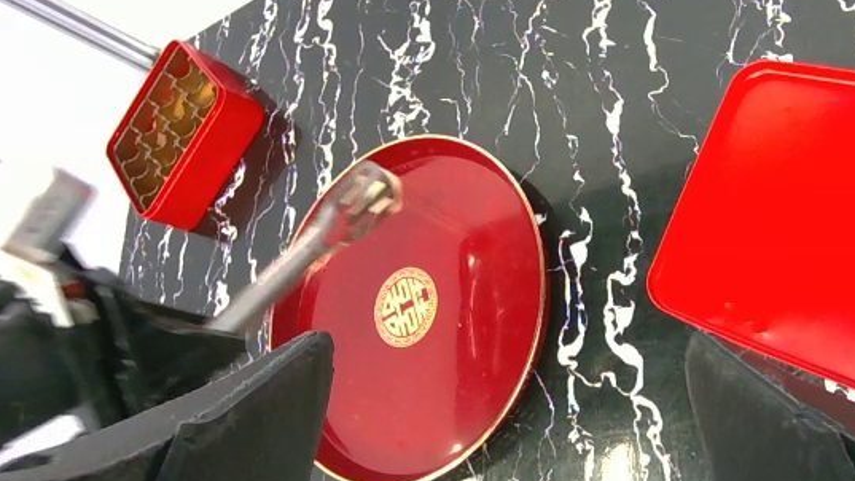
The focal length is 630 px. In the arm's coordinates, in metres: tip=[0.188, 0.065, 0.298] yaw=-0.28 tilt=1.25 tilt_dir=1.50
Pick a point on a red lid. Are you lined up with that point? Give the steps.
Red lid: pixel (838, 239)
Spot straight below the gripper: (757, 421)
Error right in the picture: about 0.061 m
Error up in the picture: about 0.105 m
Picture right, in the arm's axes = (cos(yaw), sin(yaw)) = (cos(-0.28), sin(-0.28)) = (0.961, -0.276)
Picture up, in the arm's axes = (-sin(yaw), cos(yaw)) = (0.276, 0.961)
Move = error right * picture right + error up * picture up = 0.061 * (0.961, -0.276) + 0.105 * (0.276, 0.961) = (0.088, 0.084) m
New position = tip + move = (0.188, 0.065) + (0.088, 0.084) = (0.276, 0.149) m
Distance to move = sqrt(0.088^2 + 0.084^2) = 0.122 m
Lined up (within 0.02 m)? 0.122 >= 0.02, so no
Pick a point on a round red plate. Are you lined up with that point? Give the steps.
Round red plate: pixel (432, 303)
Spot straight below the gripper: (757, 421)
Error right in the picture: about -0.250 m
Error up in the picture: about 0.109 m
Picture right, in the arm's axes = (cos(yaw), sin(yaw)) = (cos(-0.28), sin(-0.28)) = (0.961, -0.276)
Picture up, in the arm's axes = (-sin(yaw), cos(yaw)) = (0.276, 0.961)
Move = error right * picture right + error up * picture up = -0.250 * (0.961, -0.276) + 0.109 * (0.276, 0.961) = (-0.210, 0.174) m
New position = tip + move = (0.188, 0.065) + (-0.210, 0.174) = (-0.022, 0.239) m
Distance to move = sqrt((-0.210)^2 + 0.174^2) = 0.273 m
Lined up (within 0.02 m)? 0.273 >= 0.02, so no
